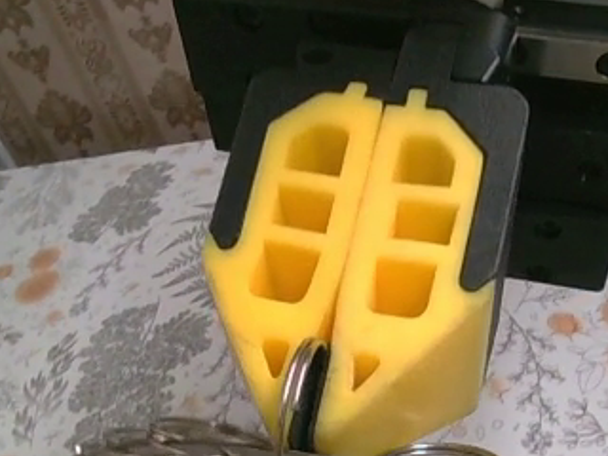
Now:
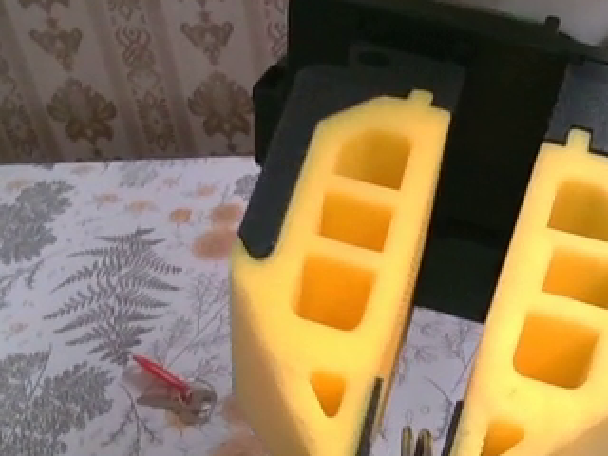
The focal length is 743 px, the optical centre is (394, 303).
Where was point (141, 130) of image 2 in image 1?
hidden
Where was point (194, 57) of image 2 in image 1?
hidden
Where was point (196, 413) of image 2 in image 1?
hidden
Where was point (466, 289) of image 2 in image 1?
moved
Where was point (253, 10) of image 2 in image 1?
out of view
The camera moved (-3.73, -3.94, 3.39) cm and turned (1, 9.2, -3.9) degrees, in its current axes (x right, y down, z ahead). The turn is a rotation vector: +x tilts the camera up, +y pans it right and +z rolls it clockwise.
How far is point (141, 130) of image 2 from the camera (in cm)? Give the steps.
Match in image 1: hidden, so can't triangulate
Estimated depth ≈ 74.4 cm
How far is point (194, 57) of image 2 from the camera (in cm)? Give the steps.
Match in image 1: hidden, so can't triangulate
Estimated depth ≈ 69.2 cm
